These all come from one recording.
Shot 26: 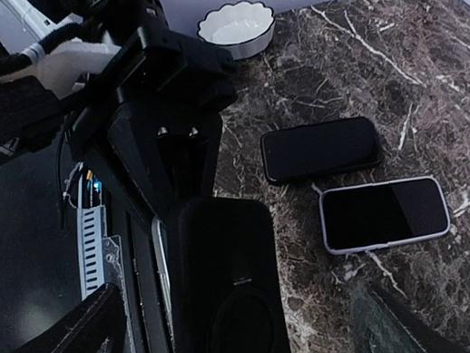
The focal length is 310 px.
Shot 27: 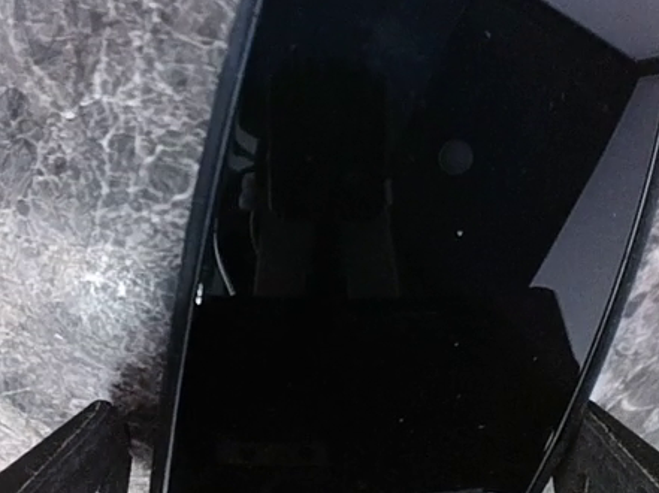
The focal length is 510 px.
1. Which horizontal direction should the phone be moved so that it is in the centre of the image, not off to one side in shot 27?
left
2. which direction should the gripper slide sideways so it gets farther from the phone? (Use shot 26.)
left
